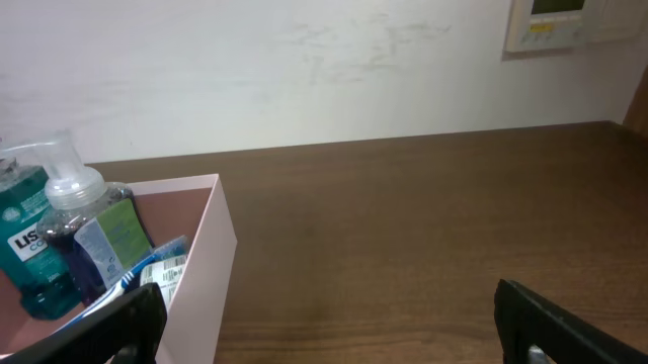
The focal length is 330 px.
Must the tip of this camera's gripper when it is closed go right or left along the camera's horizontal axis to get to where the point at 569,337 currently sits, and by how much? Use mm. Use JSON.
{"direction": "right", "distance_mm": 51}

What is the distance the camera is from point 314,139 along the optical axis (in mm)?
632

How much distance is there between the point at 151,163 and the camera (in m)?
0.612

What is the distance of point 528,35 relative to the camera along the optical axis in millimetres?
553

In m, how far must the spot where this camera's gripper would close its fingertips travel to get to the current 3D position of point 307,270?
0.253

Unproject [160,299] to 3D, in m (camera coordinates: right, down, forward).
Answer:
(-0.046, 0.034, 0.094)

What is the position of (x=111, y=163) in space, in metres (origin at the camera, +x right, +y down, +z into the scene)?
(-0.402, -0.034, 0.626)

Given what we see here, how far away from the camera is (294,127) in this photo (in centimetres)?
61.9

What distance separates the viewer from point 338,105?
0.602 m

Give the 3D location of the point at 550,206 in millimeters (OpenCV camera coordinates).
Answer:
(283, 32, 403)

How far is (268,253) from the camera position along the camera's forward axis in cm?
36.9

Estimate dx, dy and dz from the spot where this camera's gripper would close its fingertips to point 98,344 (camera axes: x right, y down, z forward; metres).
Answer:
(-0.047, 0.000, -0.026)

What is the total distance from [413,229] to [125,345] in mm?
347

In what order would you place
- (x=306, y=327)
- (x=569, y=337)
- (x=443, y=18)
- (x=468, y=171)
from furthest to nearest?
(x=443, y=18) → (x=468, y=171) → (x=306, y=327) → (x=569, y=337)

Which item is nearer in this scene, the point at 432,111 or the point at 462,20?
the point at 462,20

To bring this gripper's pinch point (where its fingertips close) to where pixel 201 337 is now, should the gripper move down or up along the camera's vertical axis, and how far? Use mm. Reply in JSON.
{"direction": "down", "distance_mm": 81}

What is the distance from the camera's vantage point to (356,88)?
0.589m

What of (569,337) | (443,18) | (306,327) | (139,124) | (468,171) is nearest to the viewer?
(569,337)

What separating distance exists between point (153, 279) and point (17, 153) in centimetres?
15.0

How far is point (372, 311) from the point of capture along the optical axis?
0.292 metres

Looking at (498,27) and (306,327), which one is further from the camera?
(498,27)

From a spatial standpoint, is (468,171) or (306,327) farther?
(468,171)

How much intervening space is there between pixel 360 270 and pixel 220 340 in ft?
0.478

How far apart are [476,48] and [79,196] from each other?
60.5 centimetres

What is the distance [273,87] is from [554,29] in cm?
48.8

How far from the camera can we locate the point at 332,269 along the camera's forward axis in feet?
1.115

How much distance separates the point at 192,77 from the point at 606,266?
619 millimetres
